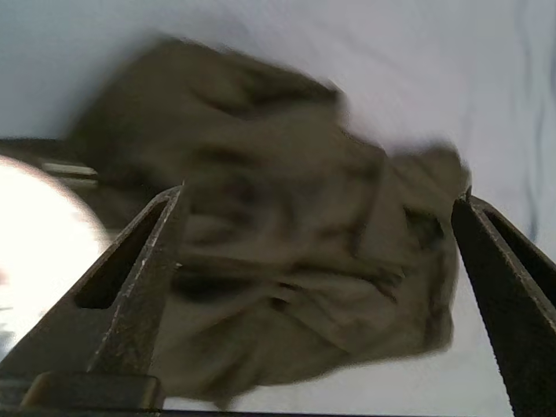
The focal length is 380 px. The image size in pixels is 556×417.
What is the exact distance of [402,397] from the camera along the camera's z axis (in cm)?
38.0

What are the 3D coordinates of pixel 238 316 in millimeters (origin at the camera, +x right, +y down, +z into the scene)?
(-27, 75, 259)

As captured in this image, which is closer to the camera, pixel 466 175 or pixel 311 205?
pixel 311 205

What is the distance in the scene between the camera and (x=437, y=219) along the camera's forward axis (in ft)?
1.069

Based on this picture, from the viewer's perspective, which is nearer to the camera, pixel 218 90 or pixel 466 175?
pixel 218 90

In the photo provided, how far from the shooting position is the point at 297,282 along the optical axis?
0.272m

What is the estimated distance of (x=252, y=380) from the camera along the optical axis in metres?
0.278

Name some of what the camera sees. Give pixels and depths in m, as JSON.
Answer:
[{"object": "bunched cloth", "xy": [280, 248], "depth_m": 0.256}]

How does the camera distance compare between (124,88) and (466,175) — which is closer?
(124,88)

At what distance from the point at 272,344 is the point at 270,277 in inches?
2.31

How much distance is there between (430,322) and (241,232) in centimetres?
21.2

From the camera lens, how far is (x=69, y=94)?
0.802ft

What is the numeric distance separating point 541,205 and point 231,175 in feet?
1.229

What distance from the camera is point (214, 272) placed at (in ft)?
0.808

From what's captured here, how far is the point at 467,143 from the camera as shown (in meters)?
0.372

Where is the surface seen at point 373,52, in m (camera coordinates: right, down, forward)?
(0.086, -0.141, 0.338)

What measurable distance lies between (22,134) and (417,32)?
1.083 ft

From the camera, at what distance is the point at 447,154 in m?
0.349
